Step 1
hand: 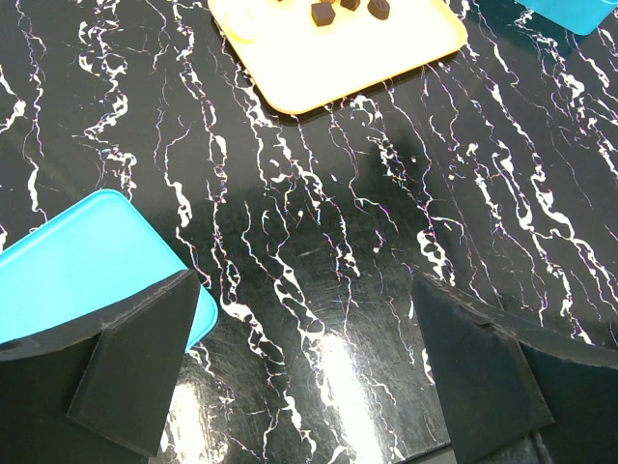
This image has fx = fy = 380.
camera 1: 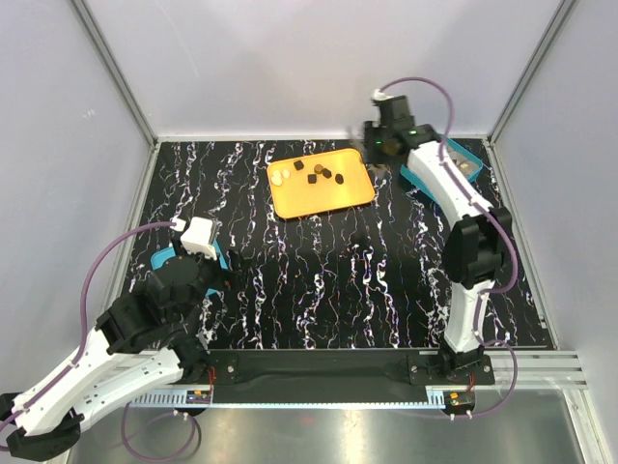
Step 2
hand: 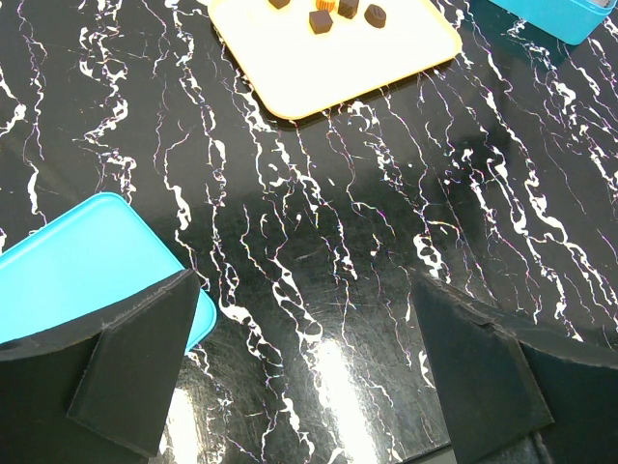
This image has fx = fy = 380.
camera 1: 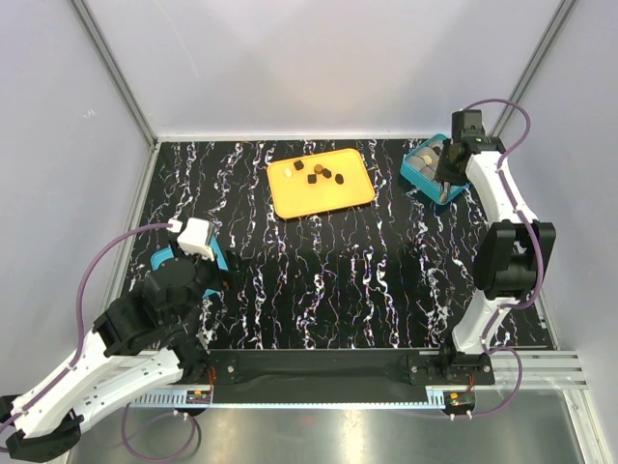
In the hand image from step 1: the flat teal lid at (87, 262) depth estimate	36 cm.
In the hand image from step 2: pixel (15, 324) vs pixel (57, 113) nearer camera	Pixel (15, 324).
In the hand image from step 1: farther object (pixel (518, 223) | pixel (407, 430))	Pixel (518, 223).
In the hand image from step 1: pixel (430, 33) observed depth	52 cm.
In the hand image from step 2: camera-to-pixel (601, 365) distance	6 cm.
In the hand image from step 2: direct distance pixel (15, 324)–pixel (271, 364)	24 cm.
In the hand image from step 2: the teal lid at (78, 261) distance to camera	36 cm.
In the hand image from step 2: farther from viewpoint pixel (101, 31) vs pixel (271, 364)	Pixel (101, 31).
